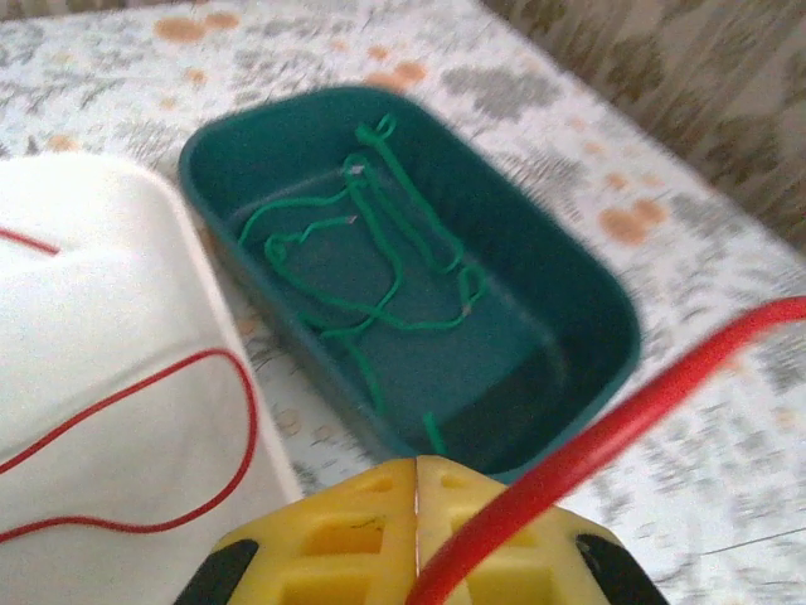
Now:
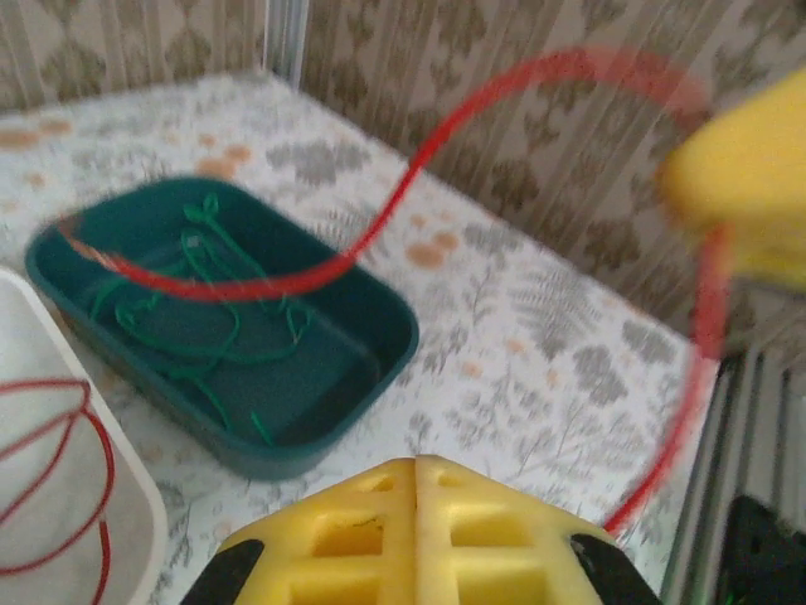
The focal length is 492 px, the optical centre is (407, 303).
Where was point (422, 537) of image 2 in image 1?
on the gripper
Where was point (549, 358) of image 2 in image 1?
[779, 389]
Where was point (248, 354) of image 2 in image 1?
[408, 319]
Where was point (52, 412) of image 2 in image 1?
[188, 351]
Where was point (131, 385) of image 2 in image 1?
[274, 333]
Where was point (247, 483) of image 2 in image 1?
hidden
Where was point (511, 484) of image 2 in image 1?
[725, 558]
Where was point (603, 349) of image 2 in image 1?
out of view
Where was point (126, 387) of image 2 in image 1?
[268, 335]
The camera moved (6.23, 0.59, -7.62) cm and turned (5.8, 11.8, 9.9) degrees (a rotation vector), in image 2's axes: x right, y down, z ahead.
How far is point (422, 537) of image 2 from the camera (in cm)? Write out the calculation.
Match in image 1: it moves with the camera, so can't triangulate
Depth ≈ 6.3 cm
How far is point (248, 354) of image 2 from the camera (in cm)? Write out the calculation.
Match in image 1: (408, 319)
Lens distortion: small
Without the rotation = (408, 319) rotated by (-5.8, -11.8, -9.9) degrees = (313, 378)
Shift in x = 313 − 248 = 65 px
Pixels from centre = 313 − 407 = -94 px
Depth = (focal length × move right − pixels from centre × move ahead) / shift = (492 × 6.23 − (-94) × (-7.62)) / 65 = (3065.16 − 716.28) / 65 = 2348.88 / 65 = 36.1 cm
